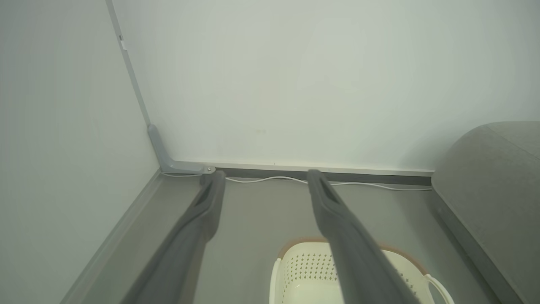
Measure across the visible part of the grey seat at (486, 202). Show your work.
True span ≈ 38.8 cm
Edge pixels: (486, 124), (486, 280)
Span in pixels = 280 - 124 = 156 px
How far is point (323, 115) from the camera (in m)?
0.675
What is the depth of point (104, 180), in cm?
52.5
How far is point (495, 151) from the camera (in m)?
0.457
